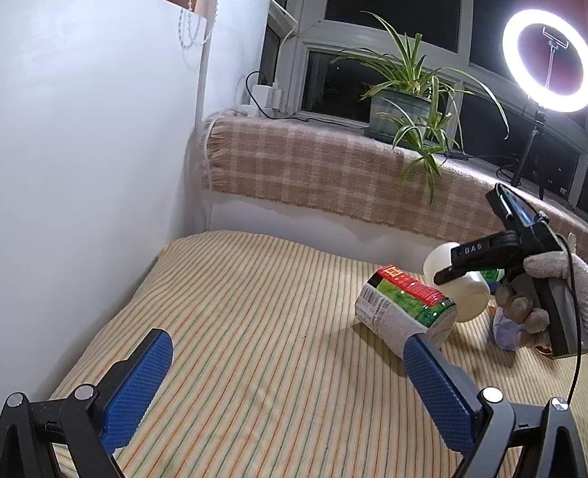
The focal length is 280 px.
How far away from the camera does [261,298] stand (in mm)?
350

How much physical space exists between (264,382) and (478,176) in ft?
1.562

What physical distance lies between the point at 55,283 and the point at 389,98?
2.055ft

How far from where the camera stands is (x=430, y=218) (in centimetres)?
46.0

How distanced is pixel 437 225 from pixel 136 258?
502 mm

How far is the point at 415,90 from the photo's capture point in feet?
1.578

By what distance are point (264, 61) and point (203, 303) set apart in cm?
92.2

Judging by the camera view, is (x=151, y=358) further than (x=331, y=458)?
No

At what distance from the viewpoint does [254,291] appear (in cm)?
35.8

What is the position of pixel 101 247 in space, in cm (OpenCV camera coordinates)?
(-24.0, 0.7, 29.5)

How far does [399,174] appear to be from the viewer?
44.0cm

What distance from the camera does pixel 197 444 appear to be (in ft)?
0.552

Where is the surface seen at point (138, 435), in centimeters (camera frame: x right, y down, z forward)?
(-12.4, 15.5, 15.9)

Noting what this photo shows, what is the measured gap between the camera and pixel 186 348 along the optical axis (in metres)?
0.254

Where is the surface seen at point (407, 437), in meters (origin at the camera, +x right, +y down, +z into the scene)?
(0.106, 0.179, 0.196)

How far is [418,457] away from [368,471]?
51 mm

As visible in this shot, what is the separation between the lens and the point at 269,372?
0.249 meters

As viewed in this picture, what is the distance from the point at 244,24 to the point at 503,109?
3.794 ft

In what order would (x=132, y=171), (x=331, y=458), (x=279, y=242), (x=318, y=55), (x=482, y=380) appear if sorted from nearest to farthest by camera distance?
(x=331, y=458) → (x=482, y=380) → (x=132, y=171) → (x=279, y=242) → (x=318, y=55)

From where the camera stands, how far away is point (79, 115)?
0.209m

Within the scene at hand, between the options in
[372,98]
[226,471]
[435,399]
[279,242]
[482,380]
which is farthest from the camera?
[372,98]

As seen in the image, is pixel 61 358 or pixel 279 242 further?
pixel 279 242

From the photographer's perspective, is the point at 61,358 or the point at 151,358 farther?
the point at 61,358
